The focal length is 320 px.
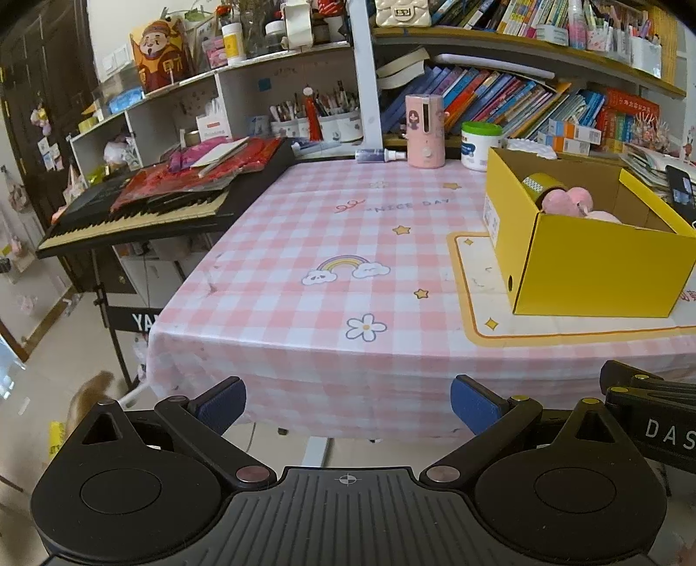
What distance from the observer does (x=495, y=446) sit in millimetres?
69

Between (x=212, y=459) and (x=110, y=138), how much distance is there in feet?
4.937

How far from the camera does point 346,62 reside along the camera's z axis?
81.0 cm

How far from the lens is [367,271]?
15.30 inches

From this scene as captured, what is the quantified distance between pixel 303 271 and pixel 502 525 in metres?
0.381

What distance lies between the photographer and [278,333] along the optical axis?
1.078 feet

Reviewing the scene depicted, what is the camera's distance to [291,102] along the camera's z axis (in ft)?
2.932

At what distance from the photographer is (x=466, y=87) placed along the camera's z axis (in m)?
0.647

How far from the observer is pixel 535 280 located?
273 mm

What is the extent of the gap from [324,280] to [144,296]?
1.327 m

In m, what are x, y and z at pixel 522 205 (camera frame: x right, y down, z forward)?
(0.168, -0.092, 0.274)

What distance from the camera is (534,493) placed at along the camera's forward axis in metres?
0.048

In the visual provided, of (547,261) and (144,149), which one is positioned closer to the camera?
(547,261)

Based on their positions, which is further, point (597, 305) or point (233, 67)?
point (233, 67)

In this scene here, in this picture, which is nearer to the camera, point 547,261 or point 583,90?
point 547,261

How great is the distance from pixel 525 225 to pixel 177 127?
4.169ft

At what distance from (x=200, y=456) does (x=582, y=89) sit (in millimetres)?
1058

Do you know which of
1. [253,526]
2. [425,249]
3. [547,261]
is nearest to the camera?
[253,526]

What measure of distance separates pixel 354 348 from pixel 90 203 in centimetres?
104.3

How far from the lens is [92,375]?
1.256m

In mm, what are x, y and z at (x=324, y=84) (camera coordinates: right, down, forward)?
(-78, -679, 861)

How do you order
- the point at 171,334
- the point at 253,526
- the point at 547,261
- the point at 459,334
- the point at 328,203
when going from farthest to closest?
the point at 328,203 > the point at 171,334 > the point at 459,334 > the point at 547,261 > the point at 253,526

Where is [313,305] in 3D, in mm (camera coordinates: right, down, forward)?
(-39, 6, 354)
